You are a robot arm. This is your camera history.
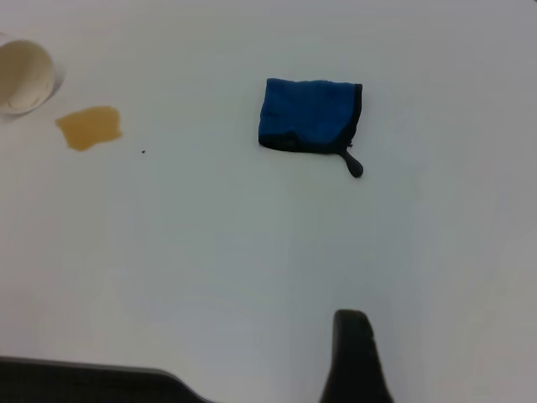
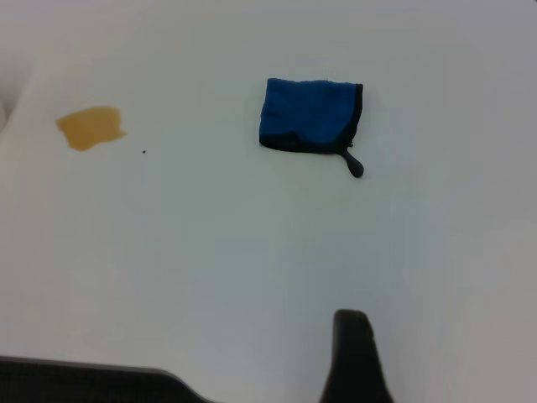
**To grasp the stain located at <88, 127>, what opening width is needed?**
For the stain located at <88, 127>, the width is 6.8 centimeters.

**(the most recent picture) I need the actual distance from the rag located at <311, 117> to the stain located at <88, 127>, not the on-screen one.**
The Euclidean distance from the rag located at <311, 117> to the stain located at <88, 127> measures 26.7 centimeters.

